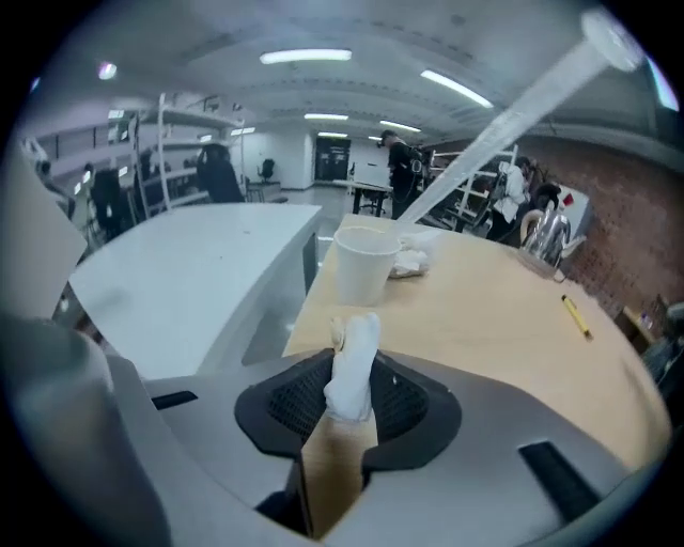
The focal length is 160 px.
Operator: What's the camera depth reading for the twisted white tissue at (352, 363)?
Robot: 9.8 cm.
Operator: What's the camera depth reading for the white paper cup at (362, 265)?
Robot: 15.8 cm.
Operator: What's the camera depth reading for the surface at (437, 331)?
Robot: 15.7 cm.
